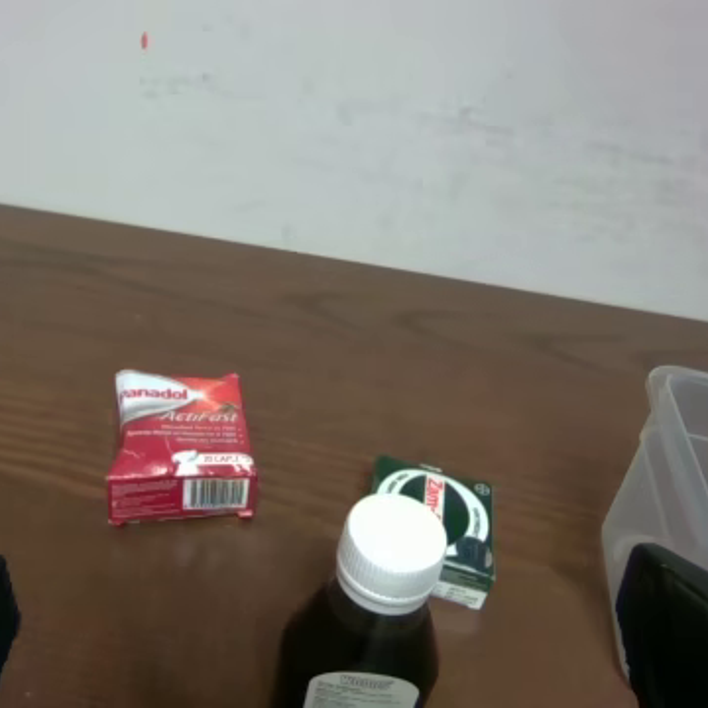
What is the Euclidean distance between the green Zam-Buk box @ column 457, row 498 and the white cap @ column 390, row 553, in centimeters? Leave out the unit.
15.3
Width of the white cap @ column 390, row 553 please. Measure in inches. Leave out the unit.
1.1
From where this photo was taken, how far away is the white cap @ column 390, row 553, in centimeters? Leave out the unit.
17.4
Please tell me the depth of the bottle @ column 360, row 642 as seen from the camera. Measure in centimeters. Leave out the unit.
18.5
